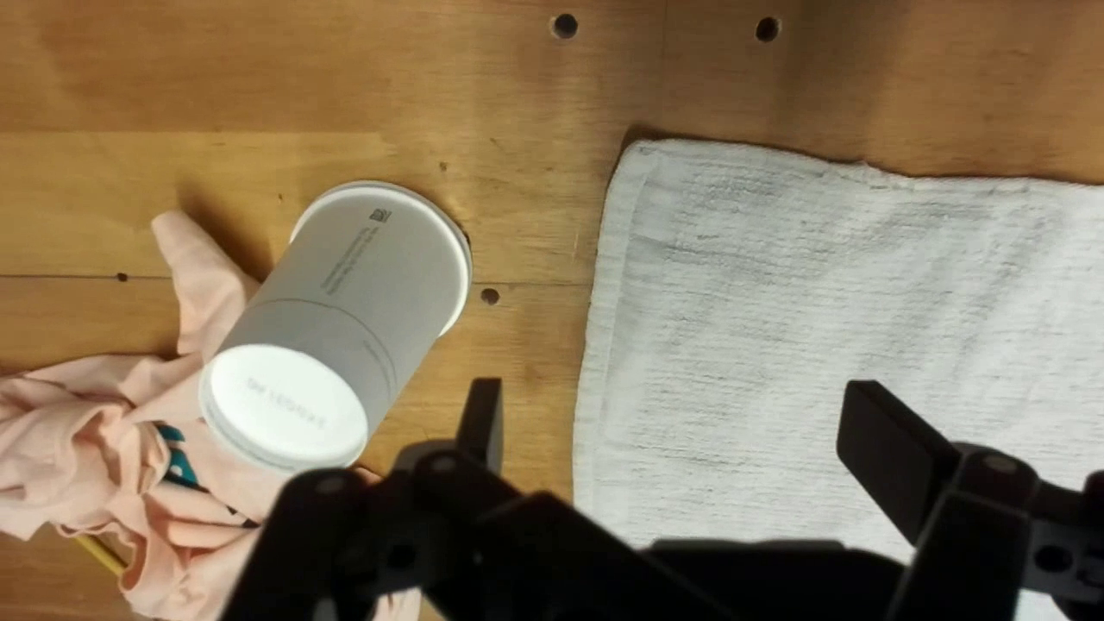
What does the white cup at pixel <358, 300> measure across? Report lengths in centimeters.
6.6
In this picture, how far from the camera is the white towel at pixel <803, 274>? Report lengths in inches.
11.9
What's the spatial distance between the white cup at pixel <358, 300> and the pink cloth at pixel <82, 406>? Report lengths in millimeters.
232
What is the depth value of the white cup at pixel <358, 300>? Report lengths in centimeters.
23.9
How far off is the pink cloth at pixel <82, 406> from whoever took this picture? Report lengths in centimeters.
35.6
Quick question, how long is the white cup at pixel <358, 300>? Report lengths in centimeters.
13.4
